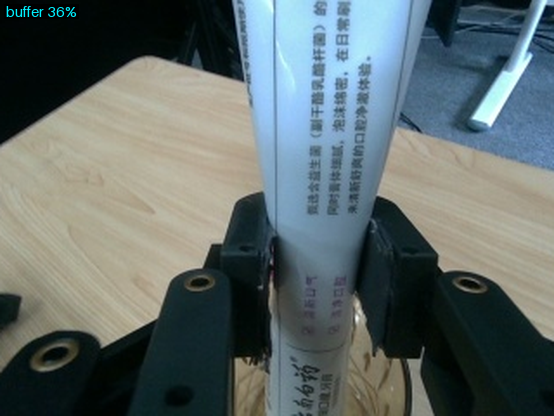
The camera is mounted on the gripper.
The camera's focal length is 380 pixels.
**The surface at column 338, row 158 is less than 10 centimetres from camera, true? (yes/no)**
yes

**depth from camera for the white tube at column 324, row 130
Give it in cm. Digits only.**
7.2

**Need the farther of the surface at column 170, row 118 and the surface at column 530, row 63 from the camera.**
surface at column 530, row 63

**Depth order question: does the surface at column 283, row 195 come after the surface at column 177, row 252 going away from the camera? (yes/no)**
no

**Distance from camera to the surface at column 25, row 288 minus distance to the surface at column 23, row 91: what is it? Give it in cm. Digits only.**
-60.6

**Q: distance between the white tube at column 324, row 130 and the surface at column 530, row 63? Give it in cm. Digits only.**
175.6

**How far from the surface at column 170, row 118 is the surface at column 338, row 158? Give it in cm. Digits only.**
37.4

